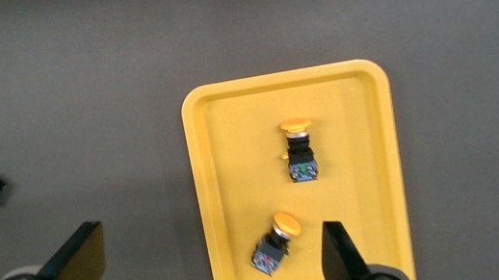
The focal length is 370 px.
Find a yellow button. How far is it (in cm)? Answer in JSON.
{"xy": [286, 222], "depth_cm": 49.6}
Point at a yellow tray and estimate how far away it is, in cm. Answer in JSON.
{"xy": [237, 142], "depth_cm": 51.5}
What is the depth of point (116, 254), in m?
0.561
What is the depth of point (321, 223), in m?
0.515
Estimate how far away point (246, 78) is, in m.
0.479
